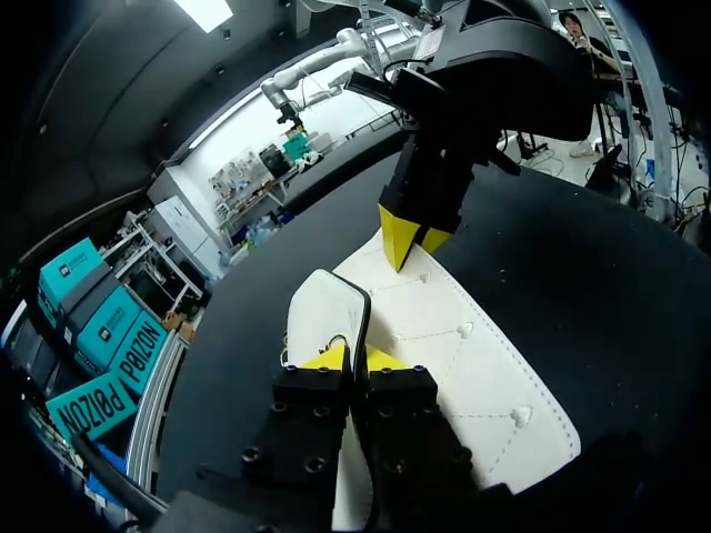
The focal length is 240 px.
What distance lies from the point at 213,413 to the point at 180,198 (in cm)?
519.9

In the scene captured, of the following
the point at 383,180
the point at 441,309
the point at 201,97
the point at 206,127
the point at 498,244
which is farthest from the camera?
the point at 206,127

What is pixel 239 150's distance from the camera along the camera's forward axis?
4157 millimetres

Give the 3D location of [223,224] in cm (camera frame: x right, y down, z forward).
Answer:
(-278.1, -84.8, 440.2)

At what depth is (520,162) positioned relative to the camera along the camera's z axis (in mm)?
1520

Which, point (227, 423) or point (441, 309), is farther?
point (227, 423)

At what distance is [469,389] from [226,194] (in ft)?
18.136

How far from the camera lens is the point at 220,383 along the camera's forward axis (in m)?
0.260

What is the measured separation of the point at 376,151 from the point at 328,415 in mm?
1077

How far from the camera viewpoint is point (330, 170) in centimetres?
104.4

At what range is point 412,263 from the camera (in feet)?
0.519

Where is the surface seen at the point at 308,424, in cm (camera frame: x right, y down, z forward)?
(-1.5, 5.1, 6.2)

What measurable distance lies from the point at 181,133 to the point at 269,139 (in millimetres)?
2035

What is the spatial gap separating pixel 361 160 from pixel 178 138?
4.963 m

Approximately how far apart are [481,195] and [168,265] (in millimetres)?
4106

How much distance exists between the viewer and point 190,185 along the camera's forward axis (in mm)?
4046

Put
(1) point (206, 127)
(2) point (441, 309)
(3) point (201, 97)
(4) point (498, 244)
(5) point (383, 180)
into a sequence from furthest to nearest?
(1) point (206, 127)
(3) point (201, 97)
(5) point (383, 180)
(4) point (498, 244)
(2) point (441, 309)

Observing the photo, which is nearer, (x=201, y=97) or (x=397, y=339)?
(x=397, y=339)

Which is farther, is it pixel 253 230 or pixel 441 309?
pixel 253 230

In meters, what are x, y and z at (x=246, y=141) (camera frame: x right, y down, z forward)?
(-2.297, -2.603, 4.098)

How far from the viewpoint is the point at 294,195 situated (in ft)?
3.418

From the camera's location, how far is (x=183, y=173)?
3.985m

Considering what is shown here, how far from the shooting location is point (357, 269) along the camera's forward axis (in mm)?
194
